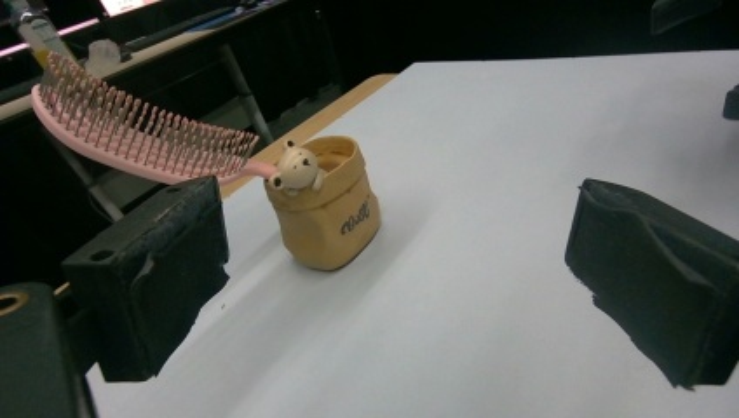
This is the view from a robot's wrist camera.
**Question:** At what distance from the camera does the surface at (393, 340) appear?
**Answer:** about 23.5 centimeters

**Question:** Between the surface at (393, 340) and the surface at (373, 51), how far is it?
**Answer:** about 142.1 centimeters

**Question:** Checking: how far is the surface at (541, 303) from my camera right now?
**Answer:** about 22.9 centimeters

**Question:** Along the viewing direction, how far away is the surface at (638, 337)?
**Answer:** about 7.4 centimeters

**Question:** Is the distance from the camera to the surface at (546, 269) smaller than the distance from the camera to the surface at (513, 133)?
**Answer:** yes

